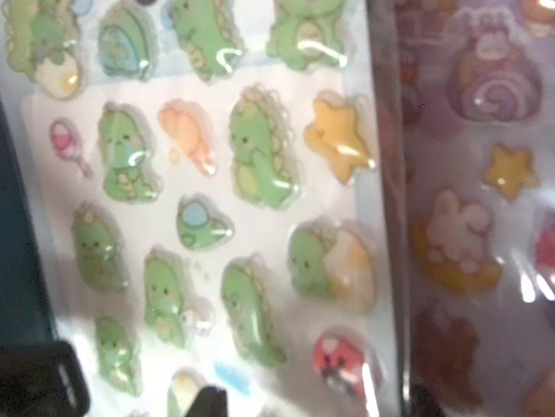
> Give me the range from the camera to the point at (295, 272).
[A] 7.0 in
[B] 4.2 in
[B] 4.2 in
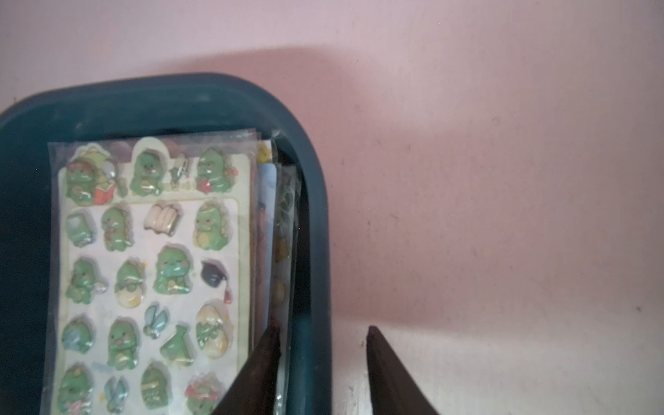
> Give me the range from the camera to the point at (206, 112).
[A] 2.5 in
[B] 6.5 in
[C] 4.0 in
[C] 4.0 in
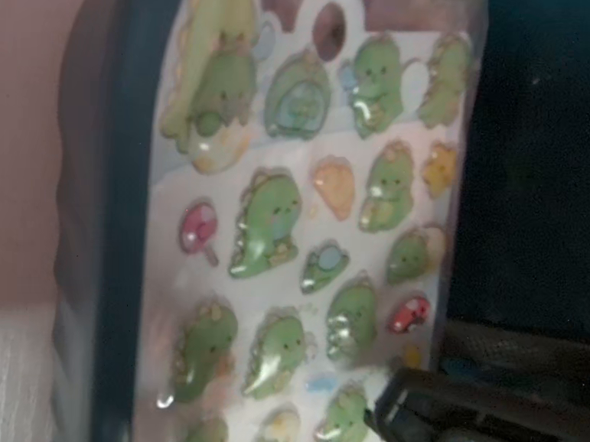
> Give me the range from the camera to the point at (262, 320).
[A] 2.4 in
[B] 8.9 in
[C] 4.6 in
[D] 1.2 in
[C] 4.6 in
